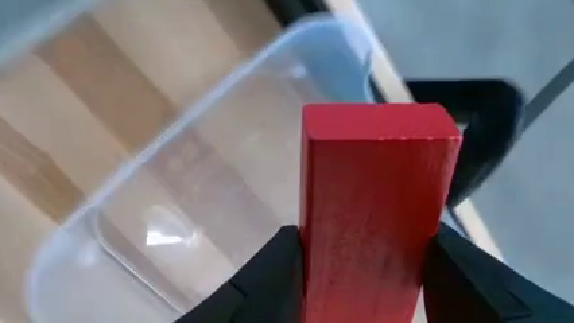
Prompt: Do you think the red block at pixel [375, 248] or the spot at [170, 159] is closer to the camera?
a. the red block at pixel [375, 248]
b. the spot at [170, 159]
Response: a.

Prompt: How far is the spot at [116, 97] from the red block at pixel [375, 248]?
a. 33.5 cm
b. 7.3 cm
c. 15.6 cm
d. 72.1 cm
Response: c.

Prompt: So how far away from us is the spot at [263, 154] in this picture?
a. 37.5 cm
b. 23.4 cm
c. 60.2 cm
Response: b.

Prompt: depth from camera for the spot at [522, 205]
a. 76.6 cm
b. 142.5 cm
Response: b.

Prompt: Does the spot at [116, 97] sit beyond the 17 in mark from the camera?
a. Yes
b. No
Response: b.

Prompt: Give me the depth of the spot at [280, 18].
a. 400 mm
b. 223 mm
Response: b.

